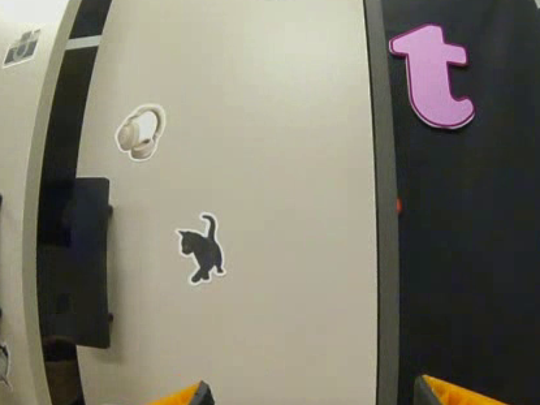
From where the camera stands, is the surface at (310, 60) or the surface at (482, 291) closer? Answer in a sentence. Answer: Between the surface at (482, 291) and the surface at (310, 60), the nearer to the camera turns out to be the surface at (310, 60).
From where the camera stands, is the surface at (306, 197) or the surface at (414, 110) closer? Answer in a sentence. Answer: Between the surface at (414, 110) and the surface at (306, 197), the nearer to the camera turns out to be the surface at (306, 197).
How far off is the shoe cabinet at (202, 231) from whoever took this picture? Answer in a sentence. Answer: The z-distance from the camera to the shoe cabinet at (202, 231) is 12.6 inches.
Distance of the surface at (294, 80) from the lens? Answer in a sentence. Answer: Measured from the camera, the surface at (294, 80) is 13.3 inches away.
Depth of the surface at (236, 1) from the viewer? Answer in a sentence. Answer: The image puts the surface at (236, 1) at a depth of 13.8 inches.
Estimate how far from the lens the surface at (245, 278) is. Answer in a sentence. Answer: The z-distance from the camera to the surface at (245, 278) is 12.4 inches.
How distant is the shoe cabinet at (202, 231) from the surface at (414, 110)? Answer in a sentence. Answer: The distance of the surface at (414, 110) from the shoe cabinet at (202, 231) is about 27.7 inches.
